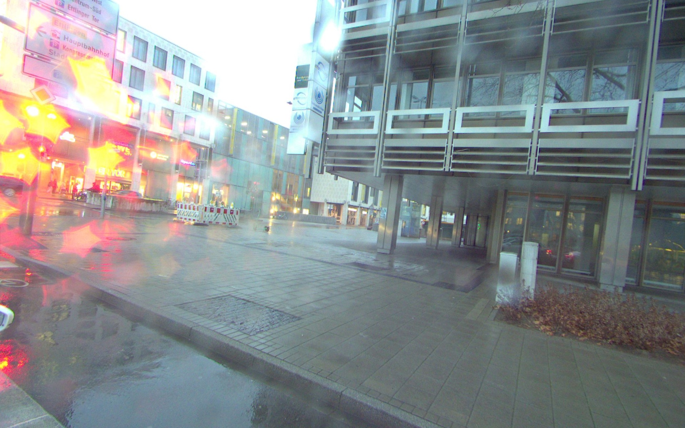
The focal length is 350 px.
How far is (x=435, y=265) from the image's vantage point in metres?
12.4

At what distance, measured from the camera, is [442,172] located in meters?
12.8

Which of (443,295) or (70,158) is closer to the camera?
(443,295)

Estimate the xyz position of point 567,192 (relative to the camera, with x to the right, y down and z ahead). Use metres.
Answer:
(8.63, -1.17, 13.58)

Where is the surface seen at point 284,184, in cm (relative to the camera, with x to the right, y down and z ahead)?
(-1230, -785, 7261)

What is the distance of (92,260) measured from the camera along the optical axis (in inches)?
276

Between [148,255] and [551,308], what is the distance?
8.67m

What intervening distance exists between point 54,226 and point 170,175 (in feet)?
142

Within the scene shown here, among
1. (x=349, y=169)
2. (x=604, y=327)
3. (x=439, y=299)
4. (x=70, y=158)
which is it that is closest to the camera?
(x=604, y=327)

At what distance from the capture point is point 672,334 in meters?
5.75

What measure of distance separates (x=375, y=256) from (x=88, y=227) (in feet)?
33.7

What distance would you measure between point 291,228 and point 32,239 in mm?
19560

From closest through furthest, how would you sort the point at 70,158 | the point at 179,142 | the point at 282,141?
the point at 70,158 < the point at 179,142 < the point at 282,141

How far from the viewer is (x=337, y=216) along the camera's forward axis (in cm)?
7991

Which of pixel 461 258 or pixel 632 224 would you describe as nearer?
pixel 632 224

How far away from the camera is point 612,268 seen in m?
10.7

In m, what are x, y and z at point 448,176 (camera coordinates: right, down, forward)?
(3.77, -1.65, 12.70)

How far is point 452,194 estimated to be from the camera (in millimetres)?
18631

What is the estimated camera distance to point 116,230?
41.6 feet

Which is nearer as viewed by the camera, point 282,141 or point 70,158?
point 70,158

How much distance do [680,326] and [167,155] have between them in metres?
56.4

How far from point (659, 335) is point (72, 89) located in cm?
1420

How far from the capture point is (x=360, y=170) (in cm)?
1439
